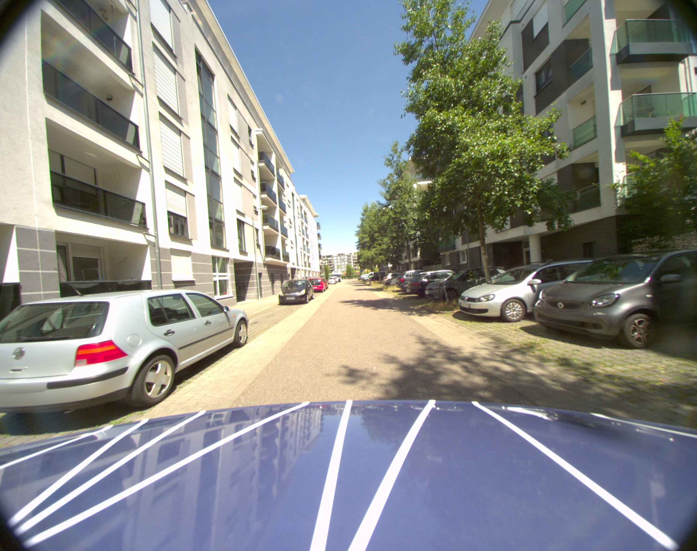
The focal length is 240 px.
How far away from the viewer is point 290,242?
3205cm

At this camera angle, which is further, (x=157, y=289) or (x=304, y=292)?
(x=304, y=292)

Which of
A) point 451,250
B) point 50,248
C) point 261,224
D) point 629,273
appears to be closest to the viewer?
point 629,273

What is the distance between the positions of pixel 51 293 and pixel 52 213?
201cm

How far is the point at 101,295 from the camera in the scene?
288 inches

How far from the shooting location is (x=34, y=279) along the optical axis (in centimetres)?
569

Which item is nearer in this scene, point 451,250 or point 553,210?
point 553,210

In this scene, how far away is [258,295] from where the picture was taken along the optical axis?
19544 millimetres

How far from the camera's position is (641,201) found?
8.82 m

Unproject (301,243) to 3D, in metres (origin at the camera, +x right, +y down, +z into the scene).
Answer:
(-7.83, -5.49, 39.29)

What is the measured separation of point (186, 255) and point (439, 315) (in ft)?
36.9

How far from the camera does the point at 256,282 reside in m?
19.3

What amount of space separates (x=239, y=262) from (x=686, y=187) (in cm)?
2257

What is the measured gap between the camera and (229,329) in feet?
16.9

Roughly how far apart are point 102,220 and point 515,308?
12.1 meters

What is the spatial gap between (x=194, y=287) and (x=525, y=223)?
14053mm

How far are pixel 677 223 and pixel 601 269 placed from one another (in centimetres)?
670

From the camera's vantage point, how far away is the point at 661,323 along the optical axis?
3.90 m

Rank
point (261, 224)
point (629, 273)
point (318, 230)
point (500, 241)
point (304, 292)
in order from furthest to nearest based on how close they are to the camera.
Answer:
point (318, 230) > point (261, 224) > point (500, 241) > point (304, 292) > point (629, 273)

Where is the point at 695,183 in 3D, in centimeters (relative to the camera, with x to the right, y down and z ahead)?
(1098, -300, 778)

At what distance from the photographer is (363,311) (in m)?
11.1

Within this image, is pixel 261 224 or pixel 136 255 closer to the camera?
pixel 136 255

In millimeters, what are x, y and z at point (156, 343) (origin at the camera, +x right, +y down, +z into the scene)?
(-2571, 866, 3253)
